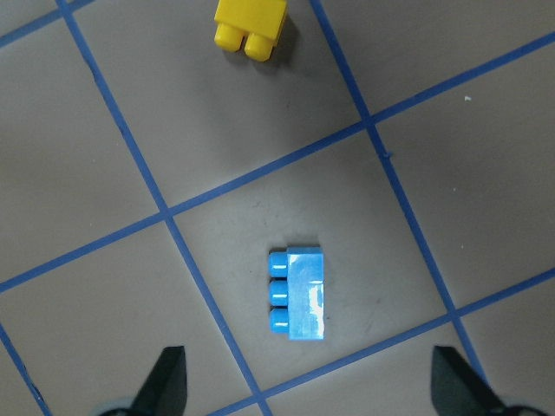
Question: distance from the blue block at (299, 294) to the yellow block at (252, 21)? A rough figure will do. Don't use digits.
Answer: two hundred seventy-four millimetres

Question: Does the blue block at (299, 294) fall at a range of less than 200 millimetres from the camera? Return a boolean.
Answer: false

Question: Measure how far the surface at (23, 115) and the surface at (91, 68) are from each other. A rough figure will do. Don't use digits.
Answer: ninety millimetres

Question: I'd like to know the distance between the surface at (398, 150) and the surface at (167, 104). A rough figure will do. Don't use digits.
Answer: two hundred fifty millimetres

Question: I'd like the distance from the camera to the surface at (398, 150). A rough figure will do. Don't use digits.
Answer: four hundred twenty-nine millimetres

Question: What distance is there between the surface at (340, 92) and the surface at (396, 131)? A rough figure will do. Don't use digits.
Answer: seventy-three millimetres

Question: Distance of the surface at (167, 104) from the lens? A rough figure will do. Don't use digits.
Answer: four hundred twenty-six millimetres

